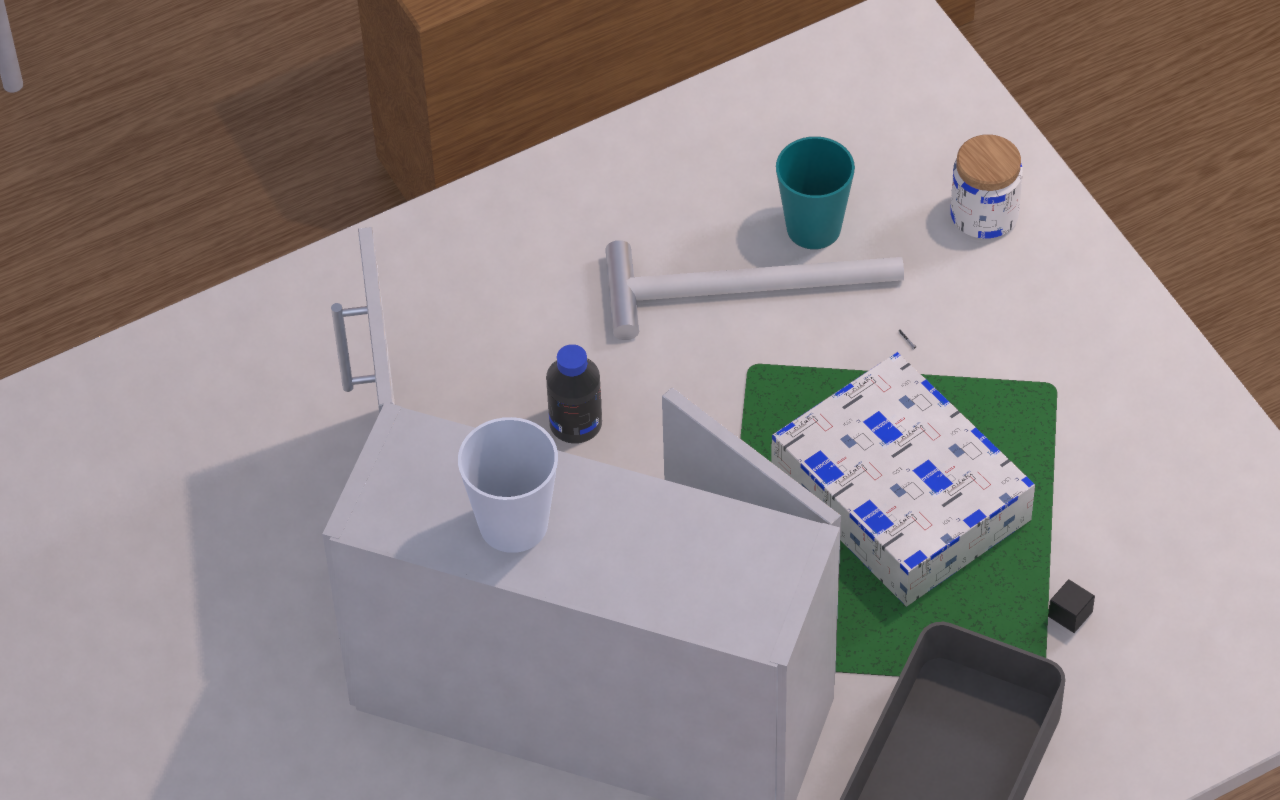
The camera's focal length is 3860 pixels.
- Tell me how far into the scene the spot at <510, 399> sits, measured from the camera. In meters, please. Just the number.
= 3.94
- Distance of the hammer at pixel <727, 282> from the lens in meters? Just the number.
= 3.99
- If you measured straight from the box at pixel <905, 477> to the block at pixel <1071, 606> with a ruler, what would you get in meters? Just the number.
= 0.21
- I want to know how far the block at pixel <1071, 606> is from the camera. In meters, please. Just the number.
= 3.74
